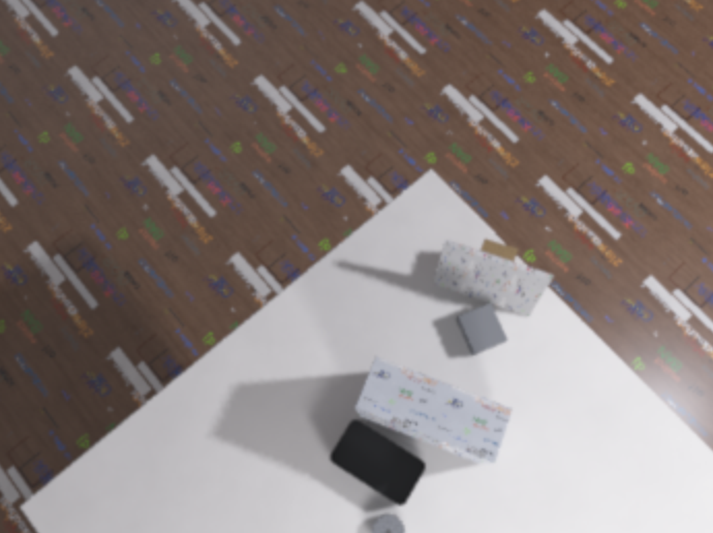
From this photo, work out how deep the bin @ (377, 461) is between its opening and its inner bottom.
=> about 1 inch
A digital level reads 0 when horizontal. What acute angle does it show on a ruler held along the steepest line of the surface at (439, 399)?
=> about 0°
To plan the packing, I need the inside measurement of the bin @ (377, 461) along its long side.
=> about 4 inches
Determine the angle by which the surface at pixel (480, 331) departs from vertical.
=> about 89°
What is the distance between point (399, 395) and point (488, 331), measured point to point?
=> about 7 inches
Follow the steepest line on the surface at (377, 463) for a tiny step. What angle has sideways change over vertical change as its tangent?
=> about 90°
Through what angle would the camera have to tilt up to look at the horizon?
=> about 72°
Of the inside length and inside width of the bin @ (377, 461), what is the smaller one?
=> about 2 inches
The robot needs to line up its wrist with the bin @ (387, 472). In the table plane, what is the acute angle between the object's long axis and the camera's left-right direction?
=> about 32°
